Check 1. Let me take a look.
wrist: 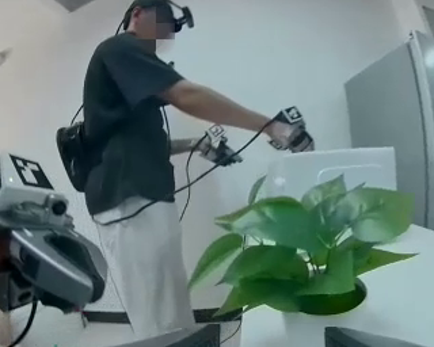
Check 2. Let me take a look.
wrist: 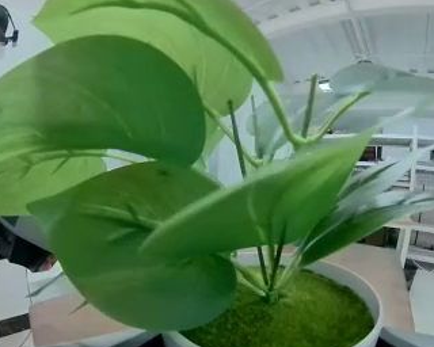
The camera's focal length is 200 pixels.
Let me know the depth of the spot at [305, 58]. Looks like 283.3 cm.
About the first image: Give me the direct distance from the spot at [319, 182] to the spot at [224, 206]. My estimate is 81.2 cm.
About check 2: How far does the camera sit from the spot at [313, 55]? The spot at [313, 55] sits about 269.5 cm away.
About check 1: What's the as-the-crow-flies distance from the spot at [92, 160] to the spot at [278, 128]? About 60.7 cm apart.
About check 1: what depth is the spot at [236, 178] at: 120.2 cm, roughly.
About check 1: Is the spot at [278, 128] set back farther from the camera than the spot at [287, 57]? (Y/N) N
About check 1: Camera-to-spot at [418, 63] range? 54.3 cm.
